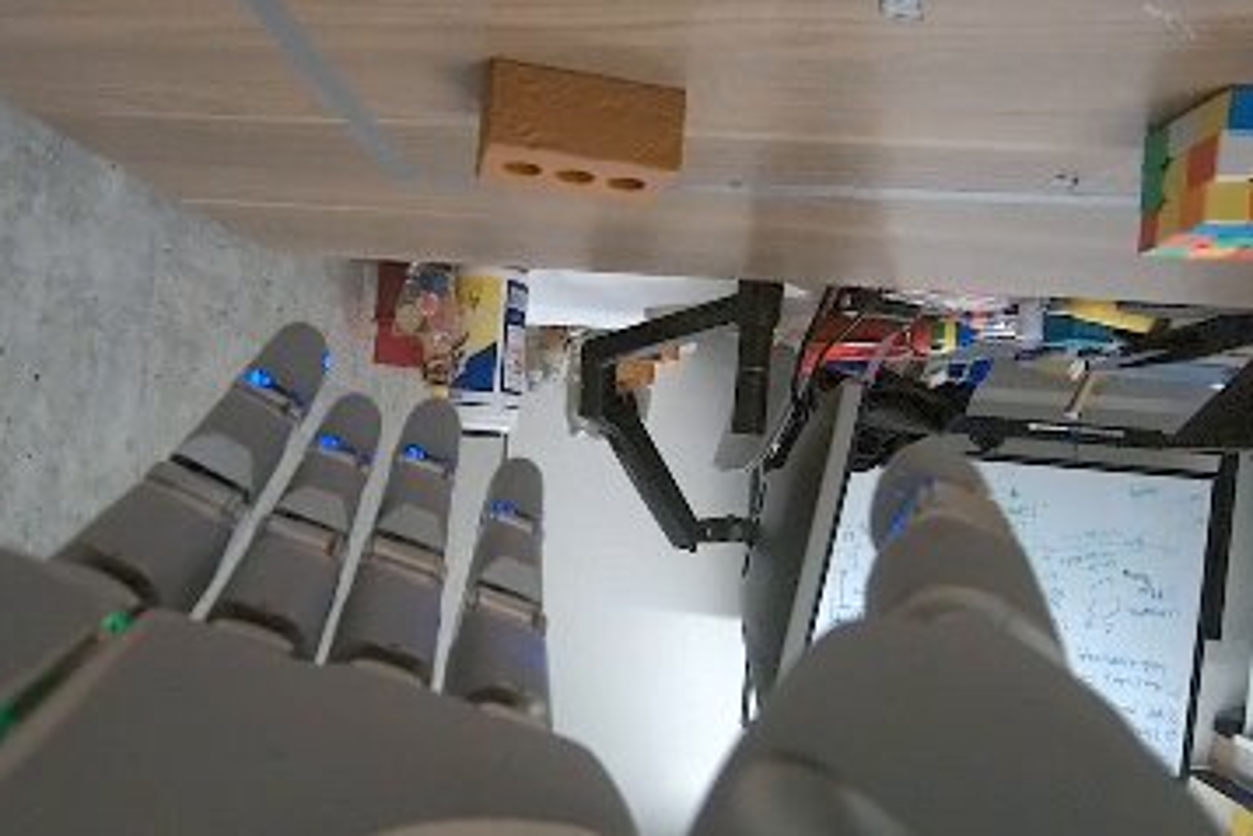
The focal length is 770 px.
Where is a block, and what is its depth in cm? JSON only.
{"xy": [582, 117], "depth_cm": 37.7}
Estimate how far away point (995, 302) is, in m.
0.969
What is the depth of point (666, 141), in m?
0.386
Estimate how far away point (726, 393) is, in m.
2.411
